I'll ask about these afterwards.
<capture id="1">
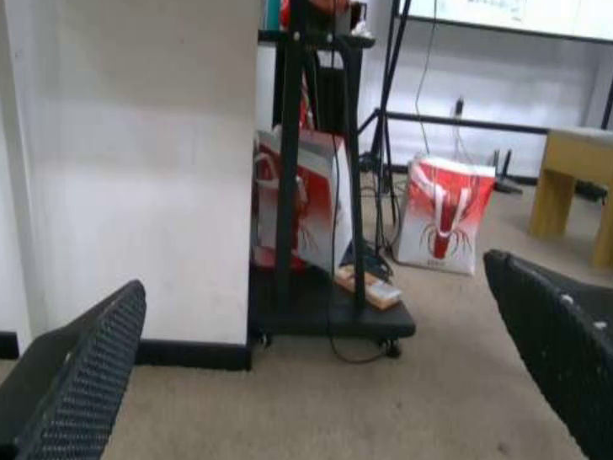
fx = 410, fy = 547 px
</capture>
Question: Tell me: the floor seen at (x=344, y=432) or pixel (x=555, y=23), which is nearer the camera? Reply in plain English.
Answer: The floor seen at (x=344, y=432) is closer.

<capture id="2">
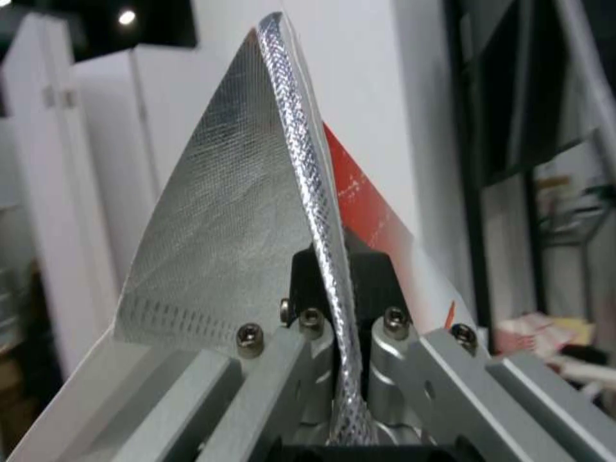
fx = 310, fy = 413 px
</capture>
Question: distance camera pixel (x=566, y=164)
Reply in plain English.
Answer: The depth is 201.2 cm.

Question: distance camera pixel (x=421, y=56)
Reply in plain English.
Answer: About 88.7 cm.

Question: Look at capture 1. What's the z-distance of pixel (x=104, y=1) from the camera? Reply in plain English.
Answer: Pixel (x=104, y=1) sits about 71.6 cm away.

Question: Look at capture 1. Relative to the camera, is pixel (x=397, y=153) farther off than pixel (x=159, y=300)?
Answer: yes

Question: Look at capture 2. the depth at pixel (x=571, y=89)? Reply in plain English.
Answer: Maybe 99.2 cm.

